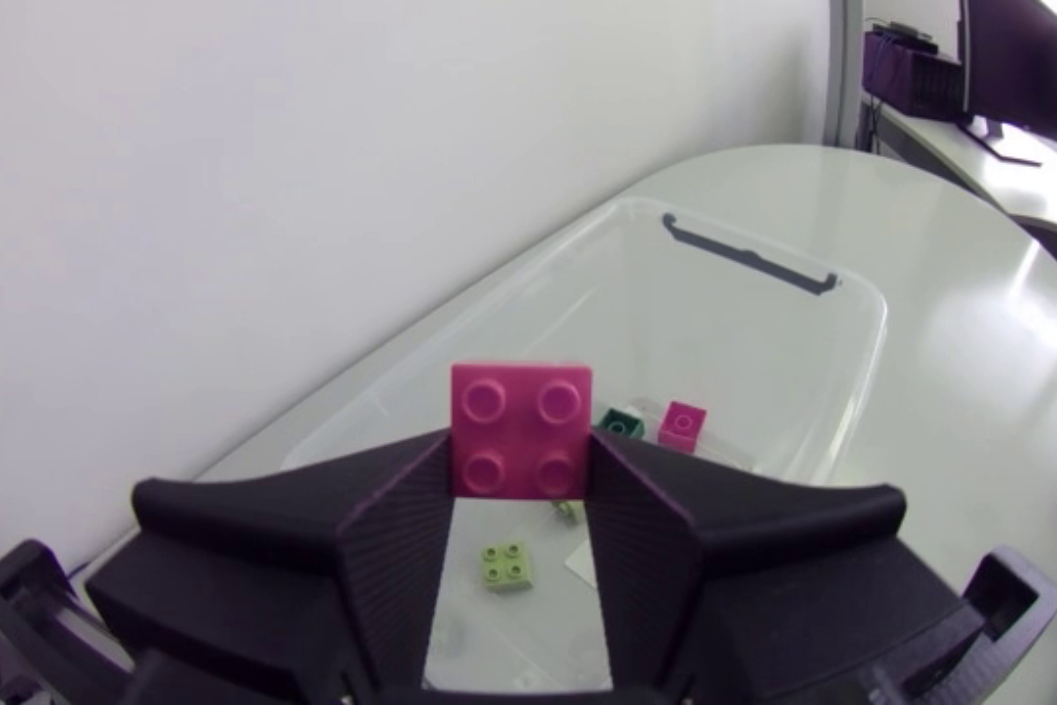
[request] depth from camera for the pink brick at (521, 402)
[centimeters]
[reply] Around 9.6 cm.
[request] Determine the physical width of the pink brick at (521, 402). [centimeters]
[reply] roughly 3.1 cm
